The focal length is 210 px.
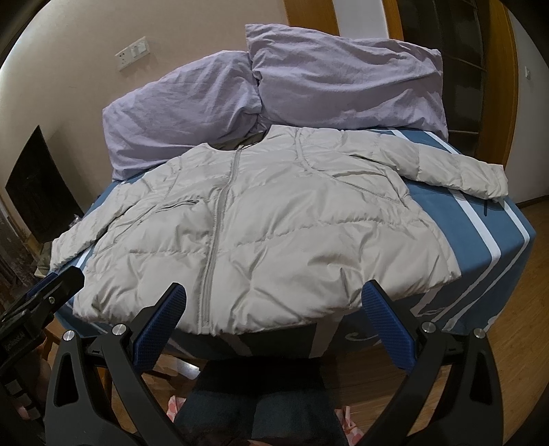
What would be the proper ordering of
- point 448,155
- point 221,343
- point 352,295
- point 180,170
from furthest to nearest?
point 180,170 → point 448,155 → point 221,343 → point 352,295

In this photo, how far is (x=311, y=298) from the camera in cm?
17.1

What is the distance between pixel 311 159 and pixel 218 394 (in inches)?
19.41

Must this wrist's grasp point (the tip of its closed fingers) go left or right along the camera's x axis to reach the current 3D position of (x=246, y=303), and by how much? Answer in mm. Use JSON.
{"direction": "left", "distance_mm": 27}

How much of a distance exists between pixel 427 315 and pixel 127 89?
1.161 meters

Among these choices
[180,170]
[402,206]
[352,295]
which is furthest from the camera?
[180,170]

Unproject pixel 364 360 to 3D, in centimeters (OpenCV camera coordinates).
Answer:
(37.5, 56.9, 68.7)

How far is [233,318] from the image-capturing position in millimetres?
179

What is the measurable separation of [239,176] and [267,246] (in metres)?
0.192

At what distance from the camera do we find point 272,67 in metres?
0.494

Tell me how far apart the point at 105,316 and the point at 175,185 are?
32.2 centimetres

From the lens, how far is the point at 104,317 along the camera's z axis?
17.9 centimetres

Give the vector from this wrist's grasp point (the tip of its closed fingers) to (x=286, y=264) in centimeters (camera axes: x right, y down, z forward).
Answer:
(1.0, 0.2, 6.7)

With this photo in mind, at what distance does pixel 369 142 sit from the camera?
1.238ft

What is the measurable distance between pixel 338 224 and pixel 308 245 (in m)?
0.046

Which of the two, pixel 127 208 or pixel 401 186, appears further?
pixel 127 208

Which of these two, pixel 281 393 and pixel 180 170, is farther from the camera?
pixel 180 170

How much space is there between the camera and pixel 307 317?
0.546ft

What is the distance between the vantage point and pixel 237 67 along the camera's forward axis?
509 millimetres

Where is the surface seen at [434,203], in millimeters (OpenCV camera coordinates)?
(263, -32, 273)

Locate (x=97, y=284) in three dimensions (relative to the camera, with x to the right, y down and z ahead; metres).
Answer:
(-0.230, 0.080, 0.195)

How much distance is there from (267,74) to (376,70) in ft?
1.076

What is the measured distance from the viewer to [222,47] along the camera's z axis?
523 mm

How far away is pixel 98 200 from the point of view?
582 millimetres

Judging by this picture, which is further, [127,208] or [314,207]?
[127,208]

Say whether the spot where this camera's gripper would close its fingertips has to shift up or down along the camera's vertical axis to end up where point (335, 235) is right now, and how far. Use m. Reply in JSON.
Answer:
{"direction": "up", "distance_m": 0.024}

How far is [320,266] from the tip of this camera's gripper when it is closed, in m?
0.068
